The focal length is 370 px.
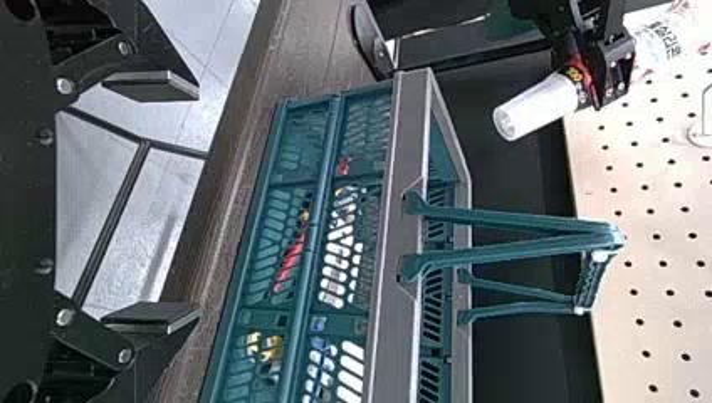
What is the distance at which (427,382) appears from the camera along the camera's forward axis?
374 millimetres

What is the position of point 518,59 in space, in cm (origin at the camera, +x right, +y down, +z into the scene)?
(24.9, -22.4, 57.7)

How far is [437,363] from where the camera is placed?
0.374 metres

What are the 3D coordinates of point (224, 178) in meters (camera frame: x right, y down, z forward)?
(-0.114, -0.017, 0.302)

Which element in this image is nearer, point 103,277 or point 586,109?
point 586,109

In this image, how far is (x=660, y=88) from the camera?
0.444 metres

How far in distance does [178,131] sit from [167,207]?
0.749 ft

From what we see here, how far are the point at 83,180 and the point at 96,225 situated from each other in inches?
4.30

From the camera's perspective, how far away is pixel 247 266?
0.924 ft

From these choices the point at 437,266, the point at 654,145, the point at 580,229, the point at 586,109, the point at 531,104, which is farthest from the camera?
the point at 586,109

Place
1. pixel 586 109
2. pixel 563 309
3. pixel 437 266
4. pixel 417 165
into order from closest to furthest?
1. pixel 437 266
2. pixel 417 165
3. pixel 563 309
4. pixel 586 109

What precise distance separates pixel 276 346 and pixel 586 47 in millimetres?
319

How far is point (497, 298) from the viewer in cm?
43.9

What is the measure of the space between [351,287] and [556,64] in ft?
0.837

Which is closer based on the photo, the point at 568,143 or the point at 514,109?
the point at 514,109

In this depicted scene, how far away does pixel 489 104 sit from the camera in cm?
56.5

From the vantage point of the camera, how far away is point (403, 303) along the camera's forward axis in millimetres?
214

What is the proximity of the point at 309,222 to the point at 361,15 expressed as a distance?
445 mm

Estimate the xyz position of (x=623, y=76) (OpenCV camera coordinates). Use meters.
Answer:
(0.204, -0.096, 0.282)

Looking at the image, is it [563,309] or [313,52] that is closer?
[563,309]

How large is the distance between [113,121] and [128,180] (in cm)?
24.7

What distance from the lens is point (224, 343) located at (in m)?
0.255

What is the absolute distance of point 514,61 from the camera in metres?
0.580
